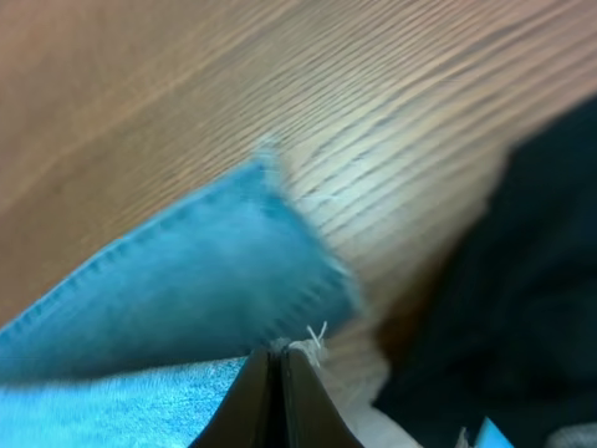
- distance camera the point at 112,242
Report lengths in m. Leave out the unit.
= 0.306
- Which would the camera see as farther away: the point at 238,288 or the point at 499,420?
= point at 238,288
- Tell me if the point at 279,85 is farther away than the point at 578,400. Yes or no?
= yes
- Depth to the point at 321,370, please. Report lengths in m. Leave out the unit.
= 0.273
